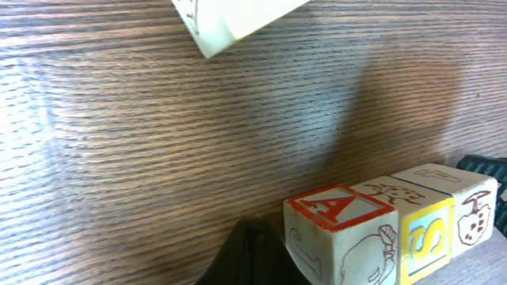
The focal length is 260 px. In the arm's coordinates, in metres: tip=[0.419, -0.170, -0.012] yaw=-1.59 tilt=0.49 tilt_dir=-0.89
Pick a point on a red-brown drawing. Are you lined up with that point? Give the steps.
Red-brown drawing: at (472, 222)
Going straight down, the gripper lands at: (247, 228)
Gap right in the picture ≈ 0.091 m
Gap up in the picture ≈ 0.000 m
Picture right, in the arm's axes = (cos(yaw), sin(yaw)) = (cos(-1.59), sin(-1.59)) = (-0.019, -1.000)
Picture up, in the arm's axes = (-sin(yaw), cos(yaw)) = (1.000, -0.019)
Move = gap right × picture right + gap up × picture up = 0.091 × (-0.019, -1.000) + 0.000 × (1.000, -0.019) = (-0.002, -0.091) m
New position = tip + move = (0.419, -0.170) + (-0.002, -0.091) = (0.417, -0.261) m
Distance to move = √((-0.002)² + (-0.091)²) = 0.091 m
Lined up (within 0.02 m)? 0.091 ≥ 0.02, so no
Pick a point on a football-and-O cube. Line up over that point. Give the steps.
Football-and-O cube: at (342, 241)
Going straight down, the gripper lands at: (247, 228)
Gap right in the picture ≈ 0.020 m
Gap up in the picture ≈ 0.005 m (measured parallel to the ground, though from here the point appears below the landing spot)
Picture right, in the arm's axes = (cos(yaw), sin(yaw)) = (cos(-1.59), sin(-1.59)) = (-0.019, -1.000)
Picture up, in the arm's axes = (-sin(yaw), cos(yaw)) = (1.000, -0.019)
Move = gap right × picture right + gap up × picture up = 0.020 × (-0.019, -1.000) + 0.005 × (1.000, -0.019) = (0.005, -0.020) m
New position = tip + move = (0.419, -0.170) + (0.005, -0.020) = (0.424, -0.190) m
Distance to move = √(0.005² + (-0.020)²) = 0.021 m
Lined up before the move (within 0.02 m)? 0.021 ≥ 0.02, so no
